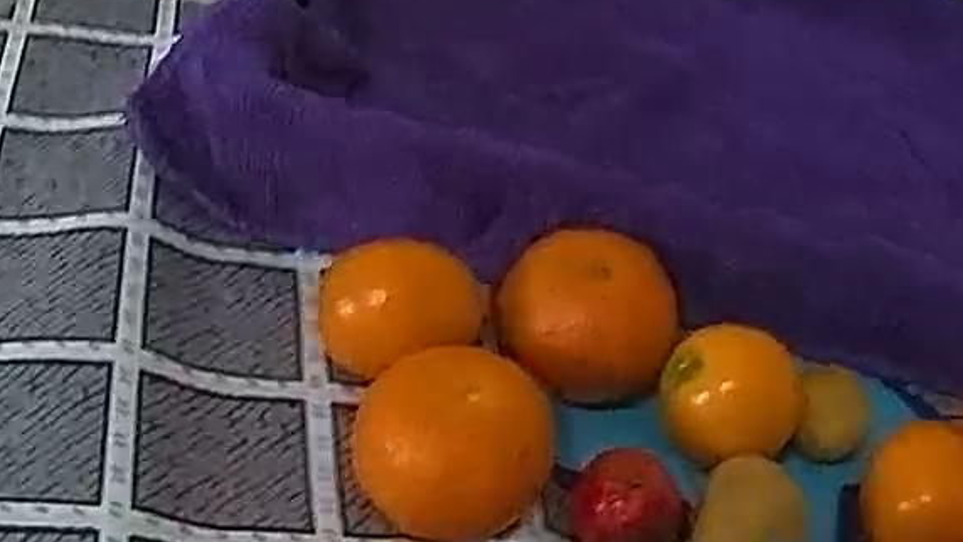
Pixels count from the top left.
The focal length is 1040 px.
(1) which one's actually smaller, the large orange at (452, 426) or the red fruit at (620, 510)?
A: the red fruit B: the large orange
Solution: A
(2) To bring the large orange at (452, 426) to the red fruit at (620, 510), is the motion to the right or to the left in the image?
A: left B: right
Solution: B
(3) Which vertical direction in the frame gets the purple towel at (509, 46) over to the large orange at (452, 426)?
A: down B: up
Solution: A
